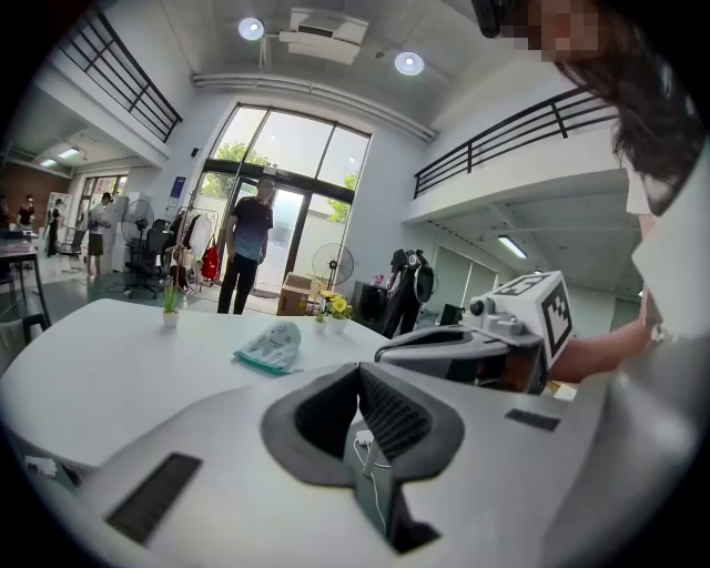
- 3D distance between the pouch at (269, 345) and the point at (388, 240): 11.1 ft
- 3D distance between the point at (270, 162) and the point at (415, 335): 13.9 ft
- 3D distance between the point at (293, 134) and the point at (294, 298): 12.1 ft
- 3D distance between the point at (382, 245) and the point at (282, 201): 7.6 ft
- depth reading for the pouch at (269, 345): 1.4 ft
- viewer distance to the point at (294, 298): 8.6 ft
